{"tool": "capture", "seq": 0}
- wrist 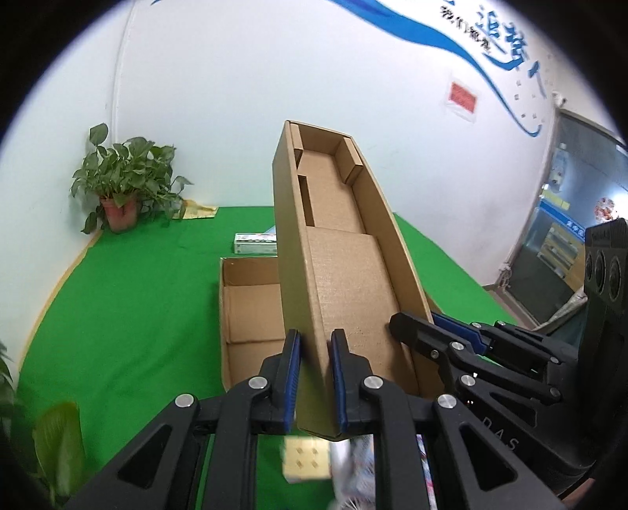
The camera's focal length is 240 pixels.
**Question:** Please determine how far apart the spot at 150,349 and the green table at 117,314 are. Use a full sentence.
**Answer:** The straight-line distance between the spot at 150,349 and the green table at 117,314 is 14.5 centimetres.

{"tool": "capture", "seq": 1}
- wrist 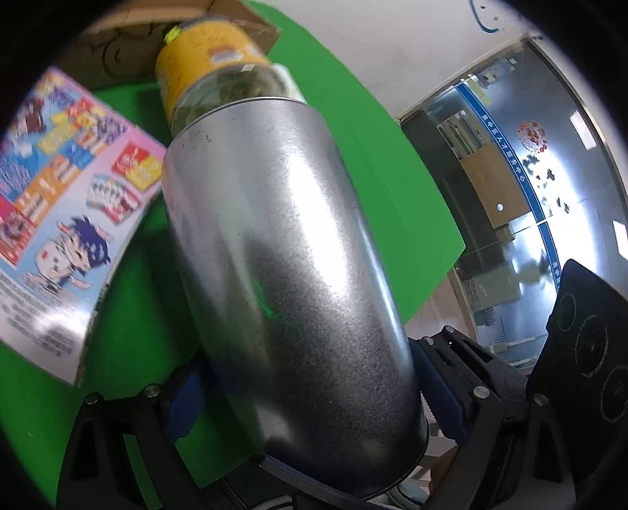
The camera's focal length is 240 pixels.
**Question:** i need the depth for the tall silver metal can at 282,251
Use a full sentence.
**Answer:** The tall silver metal can at 282,251 lies at roughly 7.5 centimetres from the camera.

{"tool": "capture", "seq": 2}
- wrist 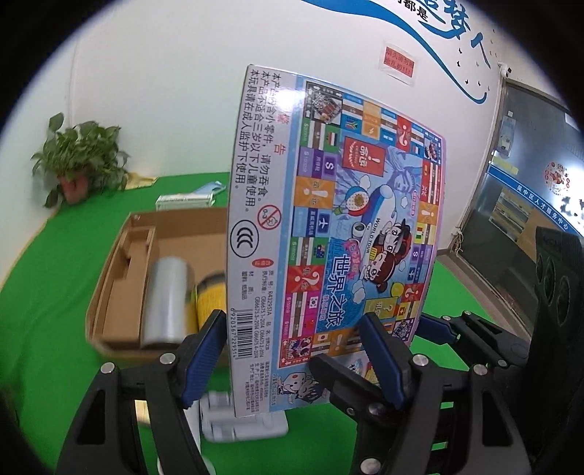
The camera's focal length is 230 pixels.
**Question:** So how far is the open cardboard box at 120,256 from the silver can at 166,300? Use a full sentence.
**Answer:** Measured in 3D, the distance from the open cardboard box at 120,256 to the silver can at 166,300 is 18.7 centimetres.

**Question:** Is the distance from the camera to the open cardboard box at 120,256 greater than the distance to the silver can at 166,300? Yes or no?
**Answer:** Yes.

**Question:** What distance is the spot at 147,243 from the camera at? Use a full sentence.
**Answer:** The z-distance from the camera to the spot at 147,243 is 36.3 centimetres.

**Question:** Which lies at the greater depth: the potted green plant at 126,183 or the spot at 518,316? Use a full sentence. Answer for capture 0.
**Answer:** Of the potted green plant at 126,183 and the spot at 518,316, the more remote from the camera is the spot at 518,316.

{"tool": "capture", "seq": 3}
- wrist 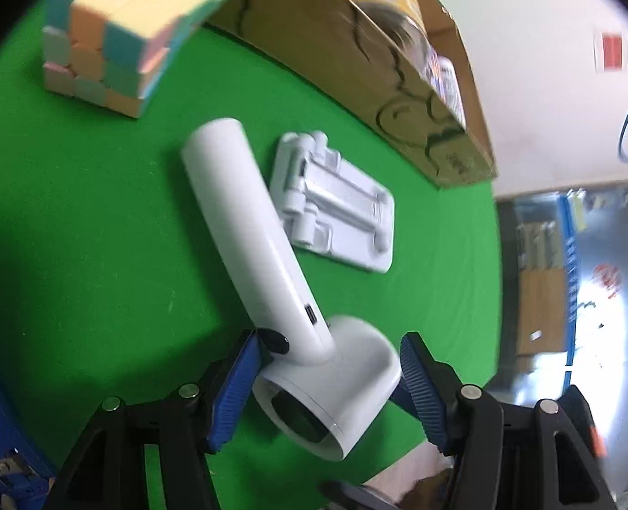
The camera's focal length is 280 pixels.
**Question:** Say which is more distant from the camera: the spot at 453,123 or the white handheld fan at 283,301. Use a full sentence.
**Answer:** In this photo, of the spot at 453,123 and the white handheld fan at 283,301, the more distant one is the spot at 453,123.

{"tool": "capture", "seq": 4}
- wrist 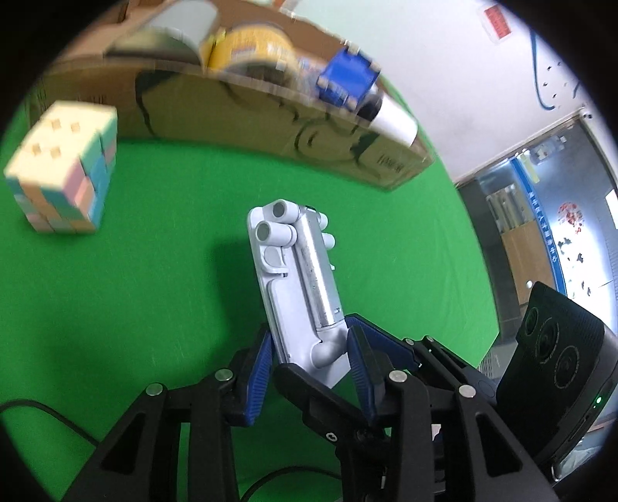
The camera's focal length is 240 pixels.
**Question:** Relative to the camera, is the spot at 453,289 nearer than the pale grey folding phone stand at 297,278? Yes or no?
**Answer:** No.

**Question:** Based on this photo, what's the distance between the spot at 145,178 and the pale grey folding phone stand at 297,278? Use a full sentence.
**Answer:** The estimated distance from the pale grey folding phone stand at 297,278 to the spot at 145,178 is 13.1 centimetres.

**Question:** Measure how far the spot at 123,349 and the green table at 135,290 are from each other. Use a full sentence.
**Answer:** From the spot at 123,349 to the green table at 135,290 it is 3.6 centimetres.

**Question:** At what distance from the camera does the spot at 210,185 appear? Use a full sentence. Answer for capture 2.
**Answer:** The distance from the camera to the spot at 210,185 is 77.0 centimetres.

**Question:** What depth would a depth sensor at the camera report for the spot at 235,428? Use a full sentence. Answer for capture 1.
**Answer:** The spot at 235,428 appears at a camera distance of 11.7 centimetres.

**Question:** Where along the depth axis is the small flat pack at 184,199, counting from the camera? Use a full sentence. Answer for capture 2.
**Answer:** The z-distance from the camera to the small flat pack at 184,199 is 59.6 centimetres.

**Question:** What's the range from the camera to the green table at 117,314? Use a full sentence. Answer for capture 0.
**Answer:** The green table at 117,314 has a depth from the camera of 39.4 centimetres.

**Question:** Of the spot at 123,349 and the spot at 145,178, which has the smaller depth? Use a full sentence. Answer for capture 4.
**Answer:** Of the spot at 145,178 and the spot at 123,349, the one nearer the lens is the spot at 123,349.

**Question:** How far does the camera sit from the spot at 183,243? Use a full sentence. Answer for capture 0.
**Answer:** Looking through the camera, the spot at 183,243 is about 65.9 centimetres away.

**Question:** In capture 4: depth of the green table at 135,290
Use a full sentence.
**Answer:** The distance between the lens and the green table at 135,290 is 11.3 centimetres.

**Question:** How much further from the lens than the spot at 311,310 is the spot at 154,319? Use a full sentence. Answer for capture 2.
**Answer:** The spot at 154,319 is farther from the camera than the spot at 311,310 by 12.1 centimetres.

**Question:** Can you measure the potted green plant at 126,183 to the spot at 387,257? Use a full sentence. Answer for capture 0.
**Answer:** The actual distance between the potted green plant at 126,183 and the spot at 387,257 is close to 75.6 centimetres.

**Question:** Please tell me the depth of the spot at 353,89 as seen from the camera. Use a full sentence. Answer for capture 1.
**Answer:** The estimated depth of the spot at 353,89 from the camera is 43.8 centimetres.

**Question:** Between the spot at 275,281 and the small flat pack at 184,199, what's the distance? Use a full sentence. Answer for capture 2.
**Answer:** The segment joining the spot at 275,281 and the small flat pack at 184,199 has a length of 60.7 centimetres.

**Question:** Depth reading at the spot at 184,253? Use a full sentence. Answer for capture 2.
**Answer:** In camera coordinates, the spot at 184,253 has a depth of 45.3 centimetres.

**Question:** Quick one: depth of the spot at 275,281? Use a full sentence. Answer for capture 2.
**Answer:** The depth of the spot at 275,281 is 10.1 centimetres.

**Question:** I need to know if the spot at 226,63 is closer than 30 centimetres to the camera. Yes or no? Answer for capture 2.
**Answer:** No.

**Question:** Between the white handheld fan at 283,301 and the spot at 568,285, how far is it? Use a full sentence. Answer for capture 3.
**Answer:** Between the spot at 568,285 and the white handheld fan at 283,301, the distance is 246.3 centimetres.

